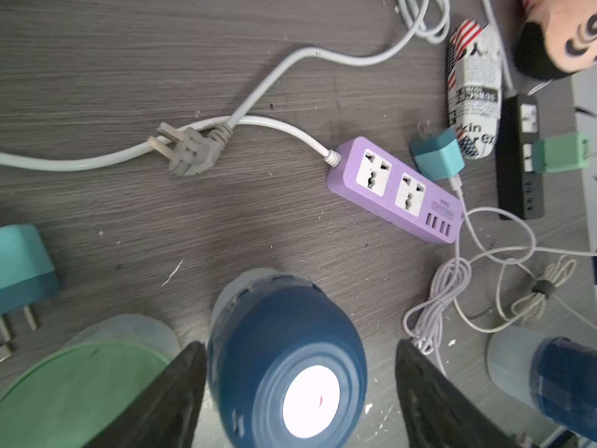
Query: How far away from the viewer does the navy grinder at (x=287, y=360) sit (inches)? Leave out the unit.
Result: 4.5
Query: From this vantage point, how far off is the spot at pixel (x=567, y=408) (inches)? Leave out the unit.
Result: 10.7
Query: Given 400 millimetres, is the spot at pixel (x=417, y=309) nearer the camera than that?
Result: yes
